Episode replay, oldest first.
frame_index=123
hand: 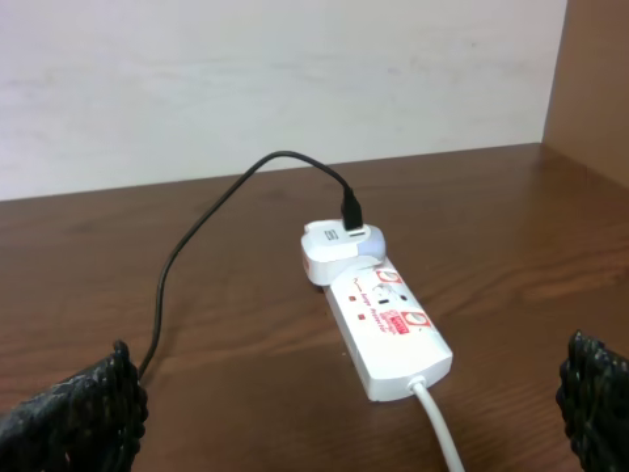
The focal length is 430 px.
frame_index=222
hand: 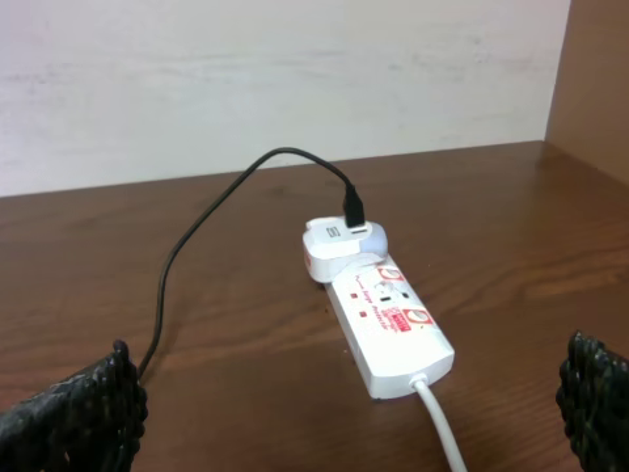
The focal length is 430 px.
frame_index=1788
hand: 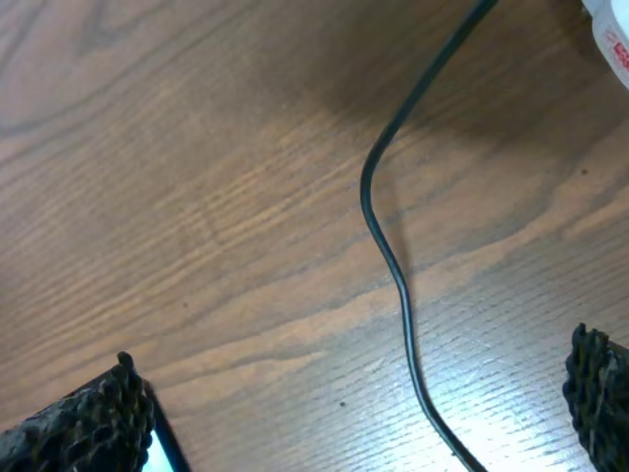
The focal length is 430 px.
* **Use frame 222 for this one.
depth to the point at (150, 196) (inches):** 21.8
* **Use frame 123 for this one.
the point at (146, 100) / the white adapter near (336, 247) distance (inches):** 13.6
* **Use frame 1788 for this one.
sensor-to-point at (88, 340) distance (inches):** 11.4
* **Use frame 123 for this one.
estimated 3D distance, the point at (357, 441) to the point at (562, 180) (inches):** 19.0
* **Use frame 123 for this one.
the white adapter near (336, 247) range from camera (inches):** 13.5
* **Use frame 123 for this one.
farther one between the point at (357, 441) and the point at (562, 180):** point at (562, 180)
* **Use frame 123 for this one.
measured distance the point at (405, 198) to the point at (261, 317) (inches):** 10.4
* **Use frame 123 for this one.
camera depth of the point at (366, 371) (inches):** 11.2
